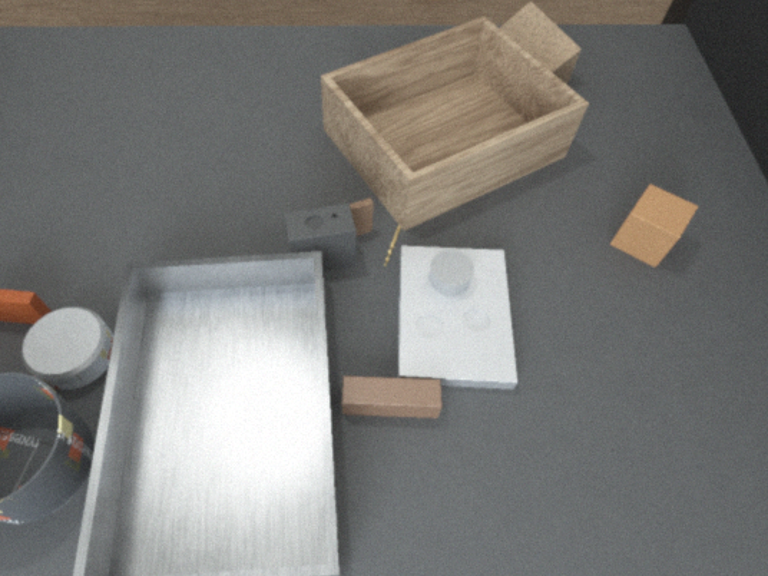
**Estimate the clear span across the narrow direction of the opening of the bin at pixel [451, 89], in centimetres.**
19.1 cm

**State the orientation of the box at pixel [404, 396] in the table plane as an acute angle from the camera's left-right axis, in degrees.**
1°

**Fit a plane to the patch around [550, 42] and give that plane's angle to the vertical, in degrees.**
56°

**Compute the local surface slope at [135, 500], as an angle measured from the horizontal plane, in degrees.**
0°

